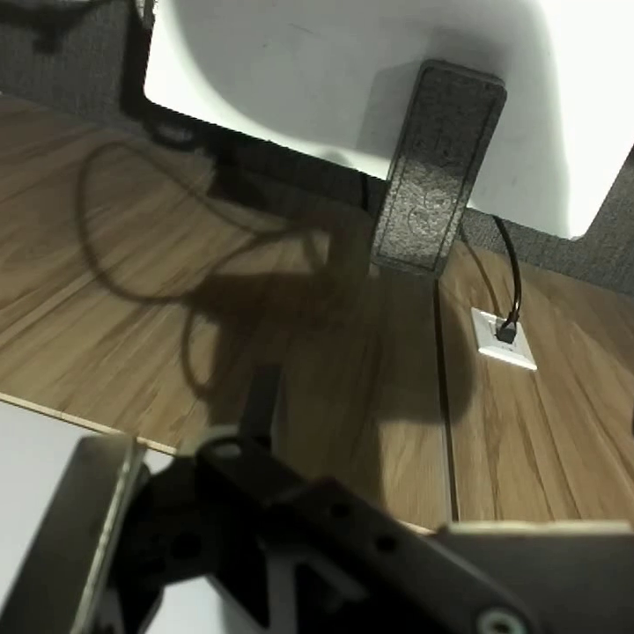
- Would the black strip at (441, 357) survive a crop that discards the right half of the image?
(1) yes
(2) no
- (2) no
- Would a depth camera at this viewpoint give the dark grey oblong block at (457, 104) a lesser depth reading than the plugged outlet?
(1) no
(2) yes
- (2) yes
